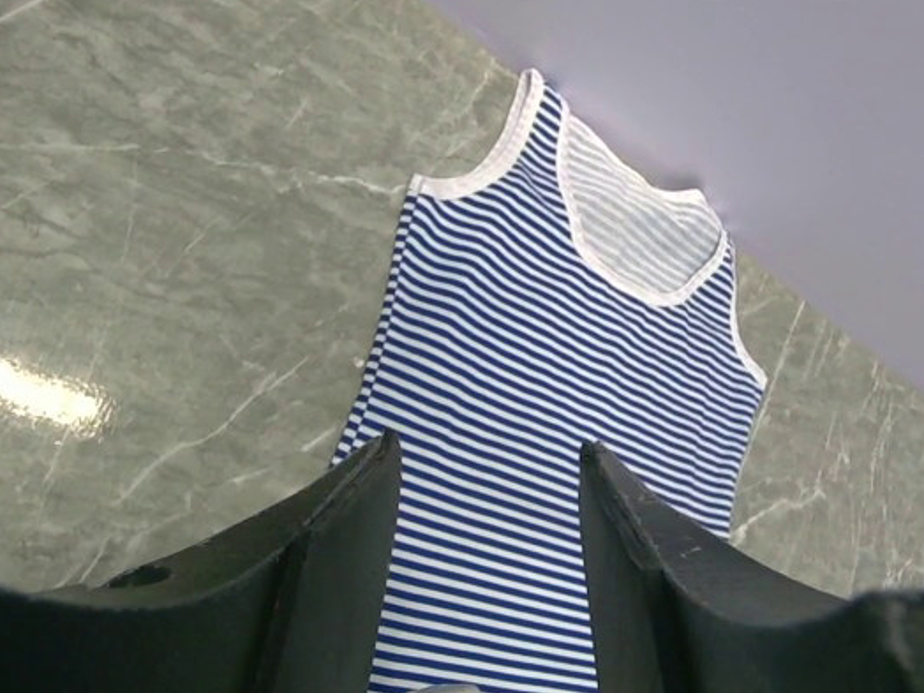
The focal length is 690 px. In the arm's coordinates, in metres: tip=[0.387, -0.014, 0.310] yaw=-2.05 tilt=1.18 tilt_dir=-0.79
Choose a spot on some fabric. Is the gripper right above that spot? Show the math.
Fabric: pixel (559, 307)
Going straight down, the gripper lands at: (191, 486)
Offset right in the image ≈ 0.257 m
Offset up in the image ≈ 0.149 m
Image right, in the arm's axes = (cos(yaw), sin(yaw)) = (cos(-2.05), sin(-2.05)) = (-0.461, -0.887)
Image up, in the arm's axes = (-sin(yaw), cos(yaw)) = (0.887, -0.461)
Move = offset right * image right + offset up * image up = 0.257 * (-0.461, -0.887) + 0.149 * (0.887, -0.461) = (0.014, -0.297) m
New position = tip + move = (0.387, -0.014) + (0.014, -0.297) = (0.401, -0.311) m
Length of the move = sqrt(0.014^2 + (-0.297)^2) = 0.297 m
Lined up (within 0.02 m)? 0.297 >= 0.02, so no
